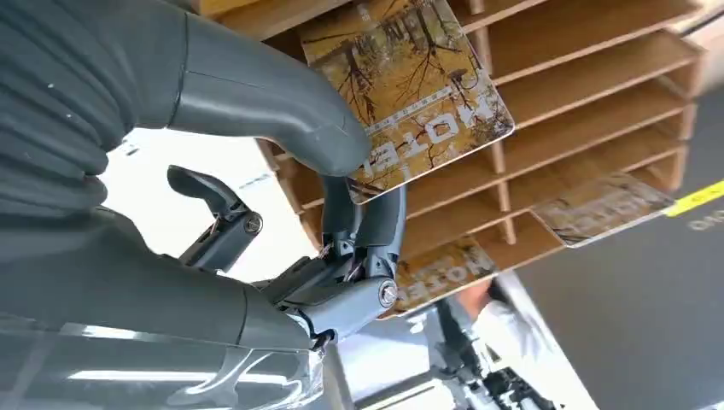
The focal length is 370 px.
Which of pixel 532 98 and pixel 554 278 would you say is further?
pixel 554 278

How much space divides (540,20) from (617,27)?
3.4 centimetres

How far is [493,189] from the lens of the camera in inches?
8.45

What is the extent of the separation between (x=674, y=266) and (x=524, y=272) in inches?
4.49

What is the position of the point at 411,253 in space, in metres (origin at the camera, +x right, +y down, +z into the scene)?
(0.030, 0.027, 0.222)

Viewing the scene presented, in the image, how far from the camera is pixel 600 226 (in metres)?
0.189

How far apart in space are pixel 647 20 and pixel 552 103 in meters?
0.051

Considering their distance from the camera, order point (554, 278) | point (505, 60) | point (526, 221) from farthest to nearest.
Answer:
point (554, 278), point (526, 221), point (505, 60)

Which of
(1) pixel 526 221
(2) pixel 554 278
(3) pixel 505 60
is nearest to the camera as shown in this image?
(3) pixel 505 60

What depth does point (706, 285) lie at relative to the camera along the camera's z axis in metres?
0.283

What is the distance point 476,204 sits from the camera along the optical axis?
225mm

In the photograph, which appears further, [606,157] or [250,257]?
[250,257]

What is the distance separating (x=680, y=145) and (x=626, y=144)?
25mm

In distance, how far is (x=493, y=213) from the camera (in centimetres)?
22.0

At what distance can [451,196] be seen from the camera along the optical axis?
0.671 feet

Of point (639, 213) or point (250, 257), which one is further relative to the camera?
point (250, 257)

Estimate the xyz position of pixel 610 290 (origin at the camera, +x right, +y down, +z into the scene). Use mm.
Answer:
(208, 70, 308)

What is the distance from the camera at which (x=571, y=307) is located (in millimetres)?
313

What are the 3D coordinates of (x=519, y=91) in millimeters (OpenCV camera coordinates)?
(82, -61, 193)

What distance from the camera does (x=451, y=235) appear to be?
0.221 metres

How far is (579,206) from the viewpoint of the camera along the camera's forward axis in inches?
8.09

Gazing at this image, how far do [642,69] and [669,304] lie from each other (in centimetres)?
20.5

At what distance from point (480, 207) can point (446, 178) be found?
0.032m
